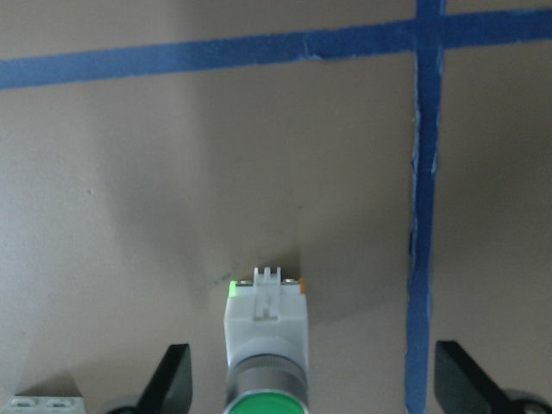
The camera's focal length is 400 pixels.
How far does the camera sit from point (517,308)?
18.0 centimetres
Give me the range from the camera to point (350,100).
14.5 centimetres
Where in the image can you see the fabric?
no fabric visible
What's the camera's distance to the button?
13.4 centimetres
